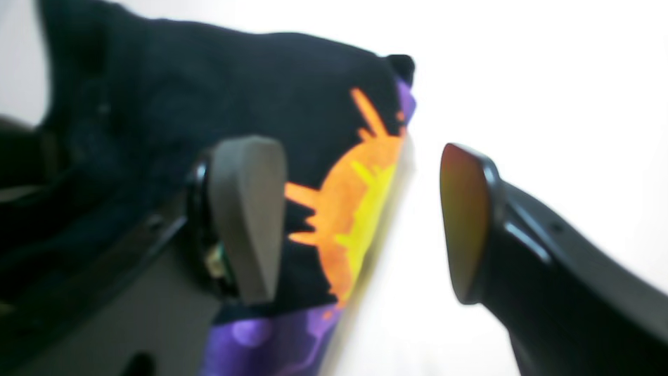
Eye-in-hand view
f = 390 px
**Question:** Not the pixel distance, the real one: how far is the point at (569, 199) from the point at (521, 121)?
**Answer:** 4.8 cm

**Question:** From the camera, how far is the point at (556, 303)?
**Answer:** 6.5 cm

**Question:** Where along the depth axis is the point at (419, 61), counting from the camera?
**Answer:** 23.4 cm

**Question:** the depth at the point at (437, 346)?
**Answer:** 18.6 cm

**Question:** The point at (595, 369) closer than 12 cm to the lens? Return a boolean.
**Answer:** true

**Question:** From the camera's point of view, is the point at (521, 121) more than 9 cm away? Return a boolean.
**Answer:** true

